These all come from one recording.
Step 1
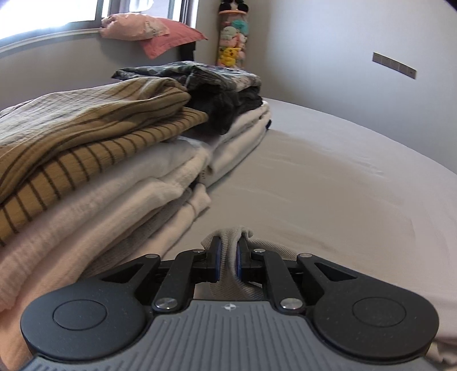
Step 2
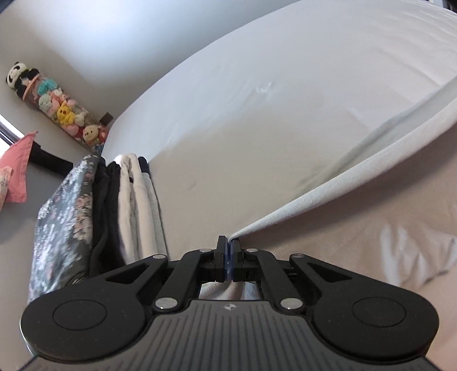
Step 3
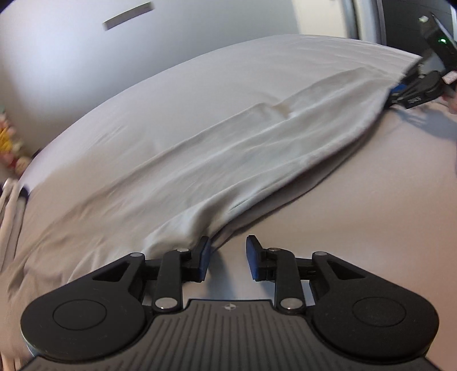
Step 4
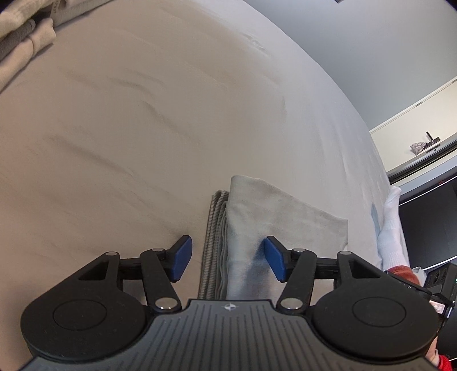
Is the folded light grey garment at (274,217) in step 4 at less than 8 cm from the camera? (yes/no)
no
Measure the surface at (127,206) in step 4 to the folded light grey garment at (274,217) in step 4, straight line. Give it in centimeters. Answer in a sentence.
Measured in 3D, the distance from the surface at (127,206) in step 4 to the folded light grey garment at (274,217) in step 4 is 12.9 cm.
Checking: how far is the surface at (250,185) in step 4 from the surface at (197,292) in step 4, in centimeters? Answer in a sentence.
The distance of the surface at (250,185) in step 4 from the surface at (197,292) in step 4 is about 10.4 cm.
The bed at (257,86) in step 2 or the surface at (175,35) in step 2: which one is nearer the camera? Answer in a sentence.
Depth-wise, of the bed at (257,86) in step 2 and the surface at (175,35) in step 2, the nearer is the bed at (257,86) in step 2.
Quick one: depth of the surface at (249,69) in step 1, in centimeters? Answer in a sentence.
From where the picture was taken, the surface at (249,69) in step 1 is about 185.0 cm away.
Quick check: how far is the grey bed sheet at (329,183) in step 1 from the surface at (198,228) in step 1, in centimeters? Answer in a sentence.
The 3D distance between the grey bed sheet at (329,183) in step 1 and the surface at (198,228) in step 1 comes to 27.6 cm.
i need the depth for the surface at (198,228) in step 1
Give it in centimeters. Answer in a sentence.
The surface at (198,228) in step 1 lies at roughly 26.6 cm from the camera.
